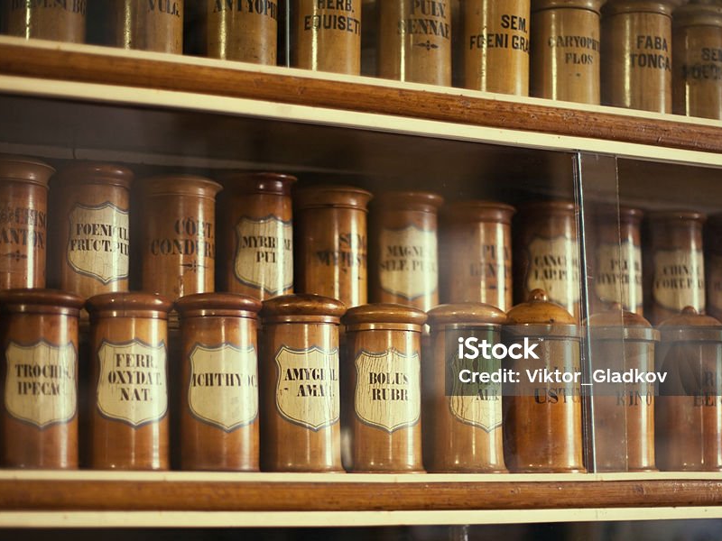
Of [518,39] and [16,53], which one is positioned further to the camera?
[518,39]

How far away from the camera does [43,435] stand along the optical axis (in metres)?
1.02

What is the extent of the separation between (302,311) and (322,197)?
0.19 metres

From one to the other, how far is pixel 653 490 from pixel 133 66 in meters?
0.77

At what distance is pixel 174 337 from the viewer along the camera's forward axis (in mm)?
1145

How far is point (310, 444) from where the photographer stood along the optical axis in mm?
1095

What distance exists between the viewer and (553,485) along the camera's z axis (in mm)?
1147

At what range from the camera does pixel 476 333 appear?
118cm

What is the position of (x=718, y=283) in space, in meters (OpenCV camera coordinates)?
(0.52, 0.02, 1.44)

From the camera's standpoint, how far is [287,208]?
3.99 ft

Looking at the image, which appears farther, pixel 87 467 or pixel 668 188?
pixel 668 188

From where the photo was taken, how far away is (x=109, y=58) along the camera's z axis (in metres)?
1.03

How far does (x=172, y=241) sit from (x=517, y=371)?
0.44 metres

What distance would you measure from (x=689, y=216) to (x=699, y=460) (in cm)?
35

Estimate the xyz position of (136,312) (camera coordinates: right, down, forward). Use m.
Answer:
(-0.24, 0.04, 1.06)

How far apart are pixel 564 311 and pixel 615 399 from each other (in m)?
0.12

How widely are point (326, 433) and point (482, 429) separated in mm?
189

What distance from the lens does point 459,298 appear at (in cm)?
129

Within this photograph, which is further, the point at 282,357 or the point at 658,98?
the point at 658,98

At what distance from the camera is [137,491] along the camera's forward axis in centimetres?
99

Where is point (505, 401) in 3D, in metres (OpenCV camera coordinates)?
(0.17, 0.16, 1.18)
